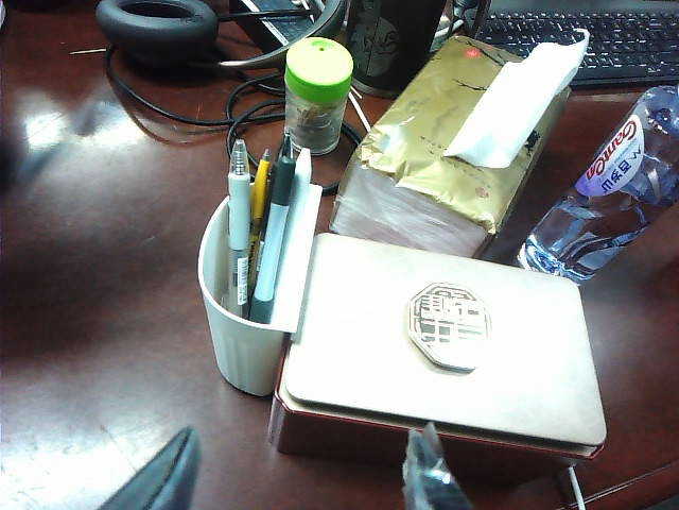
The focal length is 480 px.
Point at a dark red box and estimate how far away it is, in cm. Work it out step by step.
Pixel: (446, 356)
Edges: (288, 341), (595, 381)
Size in the image = √((595 - 288)² + (381 - 341)²) = 310 px
Actual size ≈ 15.2 cm
Distance from the camera = focal length × actual size / size in the image = 480 × 15.2 / 310 = 23.5 cm
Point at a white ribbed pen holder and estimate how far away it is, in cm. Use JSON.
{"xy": [244, 323], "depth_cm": 21.5}
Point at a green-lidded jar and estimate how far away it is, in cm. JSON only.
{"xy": [317, 94], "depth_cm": 35.7}
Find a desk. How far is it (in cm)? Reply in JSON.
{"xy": [96, 320], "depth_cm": 30.7}
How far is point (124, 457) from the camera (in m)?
0.268
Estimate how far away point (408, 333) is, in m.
0.235
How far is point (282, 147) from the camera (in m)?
0.255
